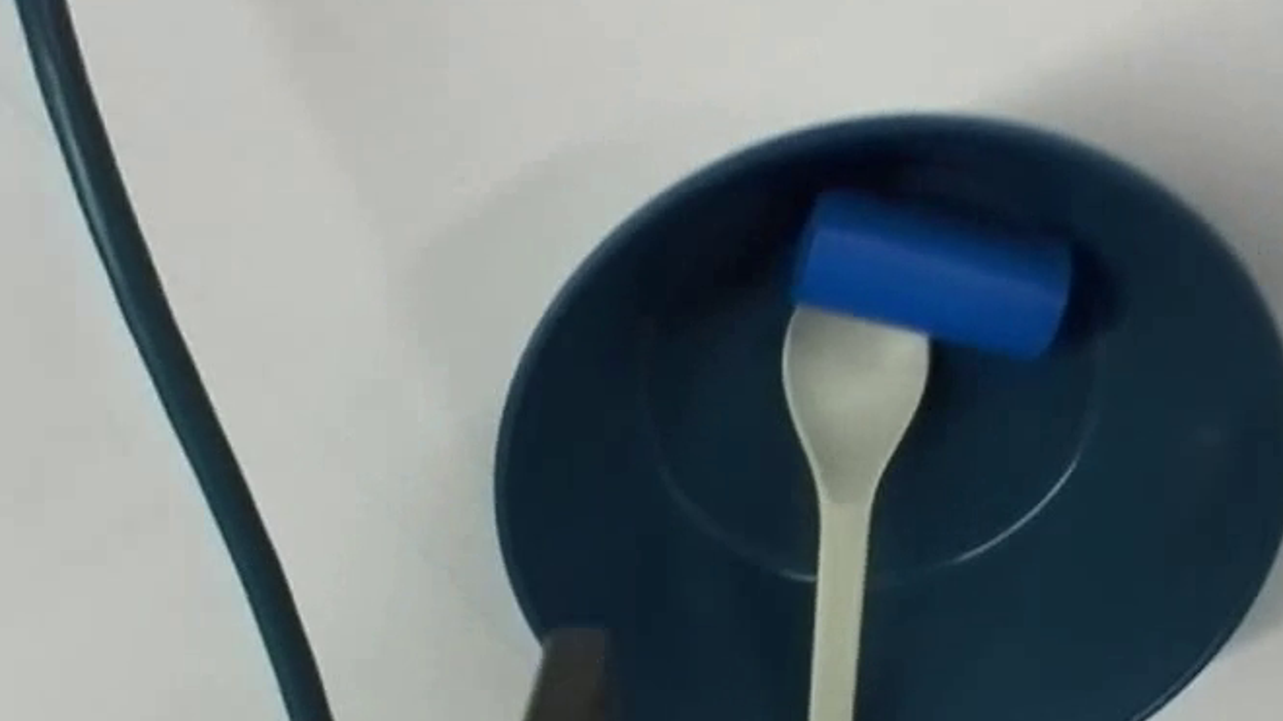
The blue cylinder is roughly 2.7 cm across.
Along the camera's viewing axis, the white spoon is 36.7 cm out.
The longest measurement of the blue cylinder is around 6.3 cm.
